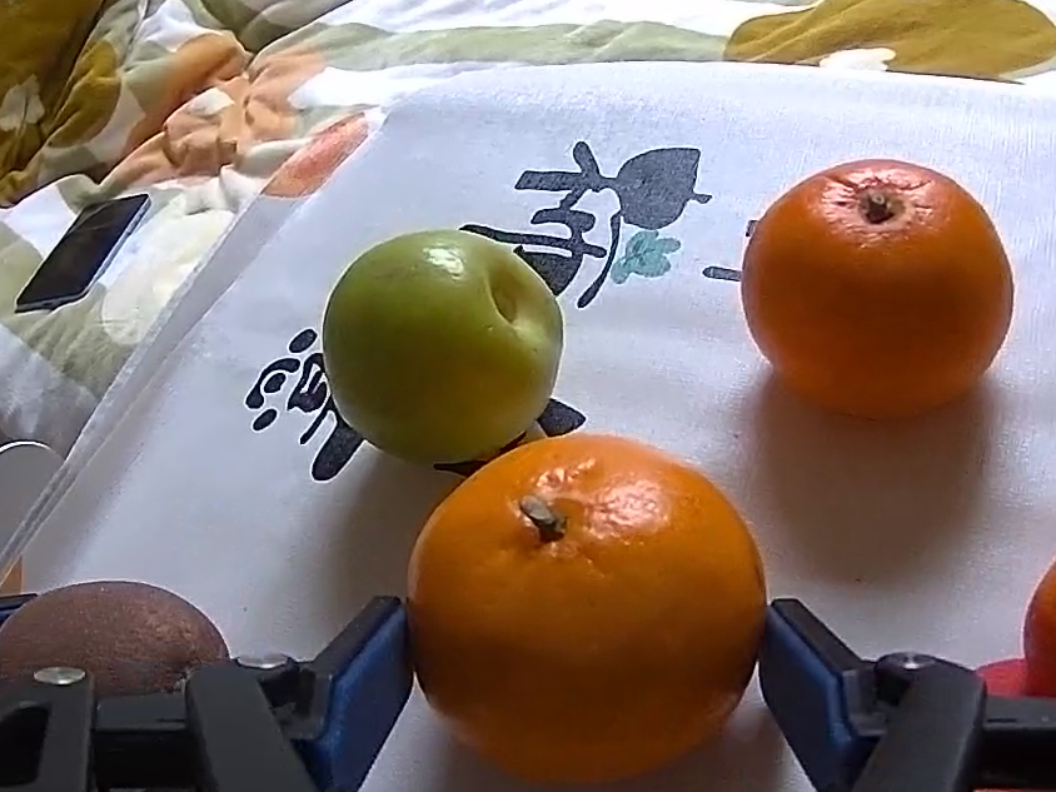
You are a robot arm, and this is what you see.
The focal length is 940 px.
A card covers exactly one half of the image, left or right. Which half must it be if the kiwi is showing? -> right
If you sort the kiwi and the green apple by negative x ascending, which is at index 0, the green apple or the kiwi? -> the green apple
